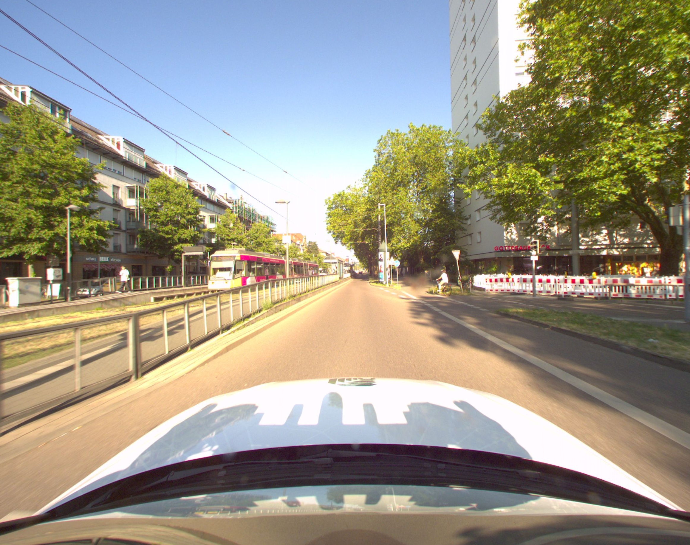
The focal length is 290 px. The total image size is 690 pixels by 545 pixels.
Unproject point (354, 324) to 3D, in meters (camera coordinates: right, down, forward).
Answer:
(0.31, 1.59, 9.09)

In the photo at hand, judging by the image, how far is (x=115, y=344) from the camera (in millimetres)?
6227

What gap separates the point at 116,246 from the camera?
34251 mm

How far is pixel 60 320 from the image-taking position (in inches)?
440

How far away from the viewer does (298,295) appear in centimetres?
1409

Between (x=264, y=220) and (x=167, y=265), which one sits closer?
(x=167, y=265)

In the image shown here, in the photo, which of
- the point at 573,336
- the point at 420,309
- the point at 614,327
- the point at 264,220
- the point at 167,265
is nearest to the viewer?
the point at 573,336

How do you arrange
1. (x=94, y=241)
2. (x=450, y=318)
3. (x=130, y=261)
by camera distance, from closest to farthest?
1. (x=450, y=318)
2. (x=94, y=241)
3. (x=130, y=261)

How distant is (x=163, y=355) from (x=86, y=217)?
2377 centimetres

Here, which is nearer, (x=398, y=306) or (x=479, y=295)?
(x=398, y=306)

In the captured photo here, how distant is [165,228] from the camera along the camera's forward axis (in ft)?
115

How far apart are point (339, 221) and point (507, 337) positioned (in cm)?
4816

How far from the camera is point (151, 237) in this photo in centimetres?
3295

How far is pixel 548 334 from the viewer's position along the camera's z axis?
6.96m

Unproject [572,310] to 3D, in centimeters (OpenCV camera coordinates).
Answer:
(885, 146, 1119)

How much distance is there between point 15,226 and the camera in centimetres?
1839

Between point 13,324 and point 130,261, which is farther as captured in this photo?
point 130,261

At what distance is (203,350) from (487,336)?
20.8 feet

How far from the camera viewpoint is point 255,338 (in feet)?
23.5

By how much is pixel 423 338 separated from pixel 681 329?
21.0ft

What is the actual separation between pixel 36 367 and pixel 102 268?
3428cm

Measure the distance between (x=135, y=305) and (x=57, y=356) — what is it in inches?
423

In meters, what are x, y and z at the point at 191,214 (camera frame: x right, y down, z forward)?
(-18.85, -7.12, 35.74)
